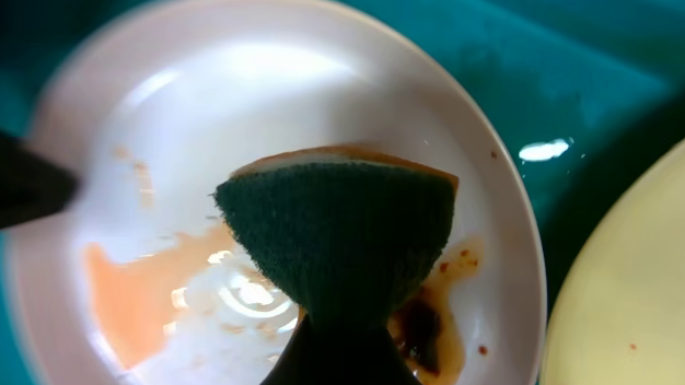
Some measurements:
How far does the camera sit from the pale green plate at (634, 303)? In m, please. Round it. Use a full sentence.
Seen from the camera, the pale green plate at (634, 303) lies at a depth of 0.11 m.
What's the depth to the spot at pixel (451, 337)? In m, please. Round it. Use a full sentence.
From where the picture was taken, the spot at pixel (451, 337) is about 0.12 m away.
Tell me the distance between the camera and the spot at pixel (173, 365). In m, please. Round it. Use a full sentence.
The spot at pixel (173, 365) lies at roughly 0.15 m from the camera.
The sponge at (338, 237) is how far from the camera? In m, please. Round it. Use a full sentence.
The distance from the camera to the sponge at (338, 237) is 0.07 m.
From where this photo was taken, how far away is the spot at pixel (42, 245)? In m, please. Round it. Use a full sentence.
The image puts the spot at pixel (42, 245) at a depth of 0.14 m.
